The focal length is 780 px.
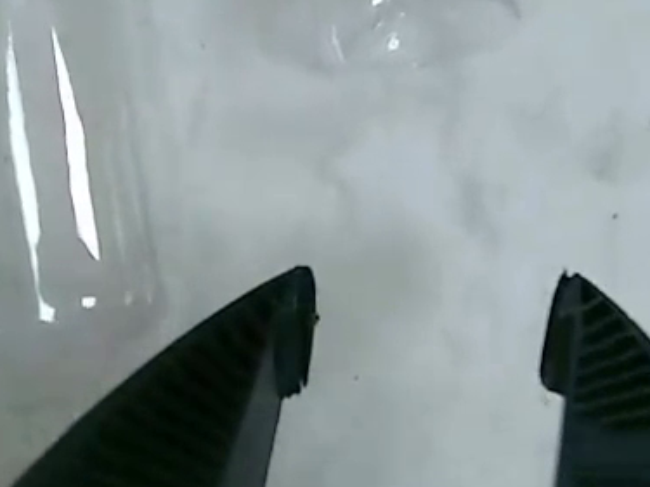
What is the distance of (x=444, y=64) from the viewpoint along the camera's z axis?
0.174 meters

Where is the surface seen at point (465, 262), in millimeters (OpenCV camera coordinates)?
(30, 4, 166)

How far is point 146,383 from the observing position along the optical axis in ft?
0.355

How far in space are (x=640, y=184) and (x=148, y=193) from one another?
108mm

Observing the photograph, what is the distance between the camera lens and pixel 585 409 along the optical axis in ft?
0.328

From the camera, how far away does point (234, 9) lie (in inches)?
6.81

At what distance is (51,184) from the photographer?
0.156m

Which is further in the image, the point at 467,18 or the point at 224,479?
the point at 467,18

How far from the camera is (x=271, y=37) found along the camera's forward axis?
0.172 meters

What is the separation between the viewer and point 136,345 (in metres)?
0.156

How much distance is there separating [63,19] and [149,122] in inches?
1.08

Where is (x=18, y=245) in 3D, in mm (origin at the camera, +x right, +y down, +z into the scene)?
(-59, 0, 154)

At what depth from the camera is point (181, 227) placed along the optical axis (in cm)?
16.1

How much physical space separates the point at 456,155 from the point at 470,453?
0.063 m

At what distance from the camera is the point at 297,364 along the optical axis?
132 millimetres

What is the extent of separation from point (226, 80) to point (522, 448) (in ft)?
0.325

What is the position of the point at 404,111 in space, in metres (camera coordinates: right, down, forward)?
(0.018, -0.029, 0.172)

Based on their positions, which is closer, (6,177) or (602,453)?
(602,453)

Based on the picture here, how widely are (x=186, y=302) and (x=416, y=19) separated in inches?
3.19

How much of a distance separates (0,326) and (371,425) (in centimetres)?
7.3

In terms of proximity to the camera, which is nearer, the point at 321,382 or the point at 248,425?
the point at 248,425
